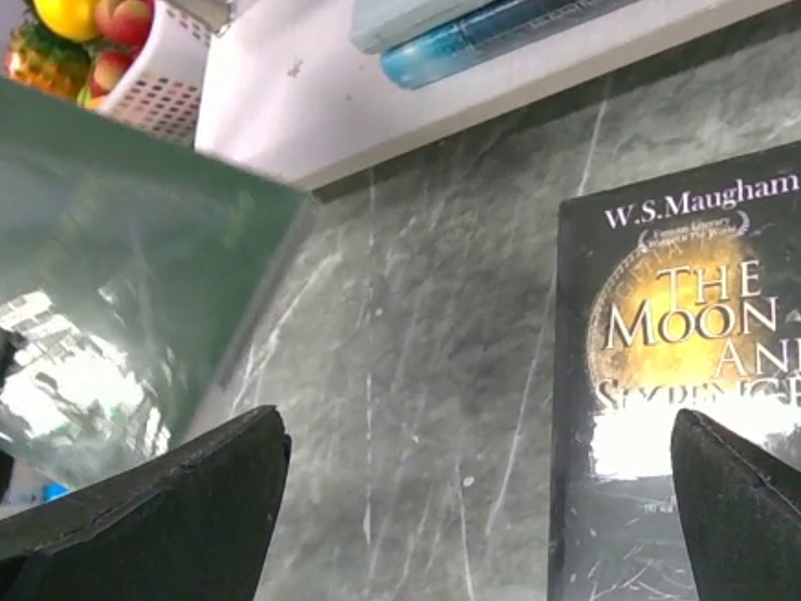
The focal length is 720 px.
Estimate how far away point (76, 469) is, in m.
0.30
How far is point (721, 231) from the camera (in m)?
0.33
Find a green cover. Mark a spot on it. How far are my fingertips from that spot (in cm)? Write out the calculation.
Where the fingertips would meet: at (476, 428), depth ≈ 14.9 cm
Green cover: at (66, 228), depth ≈ 32.0 cm
Forward = object depth − fingertip depth = 32.0 − 14.9 = 17.1 cm
Right of the fingertips ≈ -19.0 cm
Down from the fingertips ≈ -6.8 cm
Total distance = √(forward² + right² + down²) = √(17.1² + (-19.0)² + (-6.8)²) = 26.5 cm
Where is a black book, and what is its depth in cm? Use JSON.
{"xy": [713, 283], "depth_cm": 32.3}
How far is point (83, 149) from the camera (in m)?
0.33
